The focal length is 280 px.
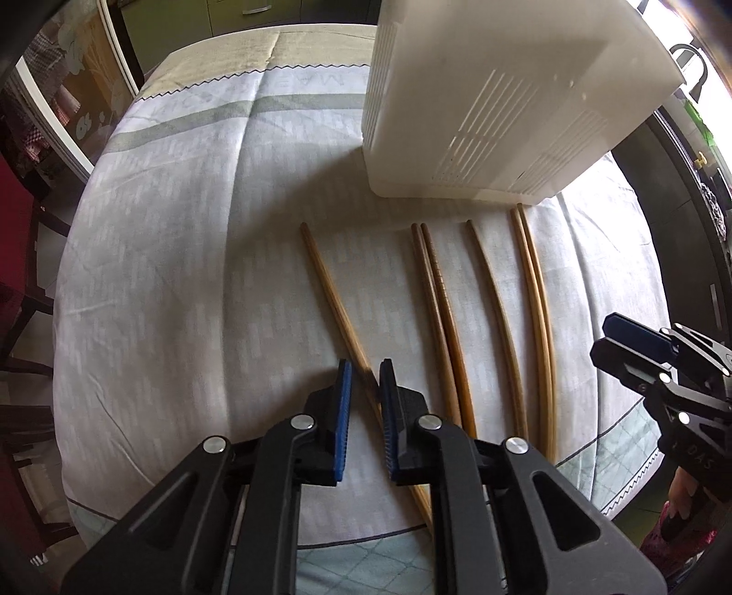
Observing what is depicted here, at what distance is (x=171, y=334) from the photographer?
121mm

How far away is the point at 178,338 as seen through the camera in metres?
0.12

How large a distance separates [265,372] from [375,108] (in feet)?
0.44

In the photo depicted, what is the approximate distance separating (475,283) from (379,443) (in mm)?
100

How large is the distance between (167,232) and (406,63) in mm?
150

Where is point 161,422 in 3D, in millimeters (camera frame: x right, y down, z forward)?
(-105, 64, 109)

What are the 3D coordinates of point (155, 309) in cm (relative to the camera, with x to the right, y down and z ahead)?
(-11.3, 0.5, 12.3)

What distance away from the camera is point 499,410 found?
0.443 feet

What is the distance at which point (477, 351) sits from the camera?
5.57 inches

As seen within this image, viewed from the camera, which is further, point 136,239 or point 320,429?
point 136,239

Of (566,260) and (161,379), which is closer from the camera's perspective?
(161,379)

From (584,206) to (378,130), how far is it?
211 millimetres

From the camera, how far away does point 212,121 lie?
0.16 meters

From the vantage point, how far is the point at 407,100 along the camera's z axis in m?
0.09

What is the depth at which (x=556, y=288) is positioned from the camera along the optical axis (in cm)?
15.9

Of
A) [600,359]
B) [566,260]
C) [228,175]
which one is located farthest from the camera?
[566,260]

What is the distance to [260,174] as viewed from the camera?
5.89 inches

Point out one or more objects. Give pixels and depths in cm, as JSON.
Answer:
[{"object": "white slotted utensil holder", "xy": [494, 105], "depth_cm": 8.4}]
